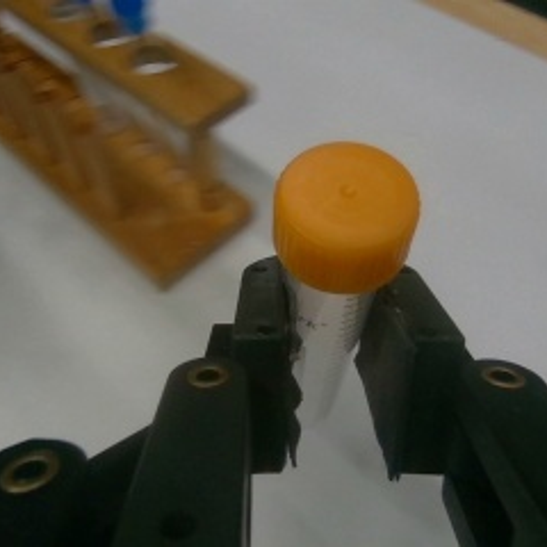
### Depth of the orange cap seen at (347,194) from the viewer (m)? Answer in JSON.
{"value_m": 0.056}

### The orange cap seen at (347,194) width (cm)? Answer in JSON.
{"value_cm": 1.6}

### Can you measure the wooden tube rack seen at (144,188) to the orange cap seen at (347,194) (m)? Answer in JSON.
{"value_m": 0.228}

